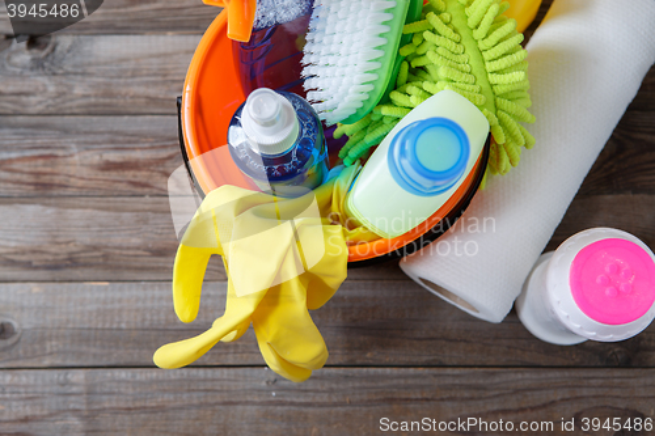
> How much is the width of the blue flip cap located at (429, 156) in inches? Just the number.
2.1
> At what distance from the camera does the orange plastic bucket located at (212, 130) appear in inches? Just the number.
19.8
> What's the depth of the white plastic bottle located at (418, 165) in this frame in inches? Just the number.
14.7
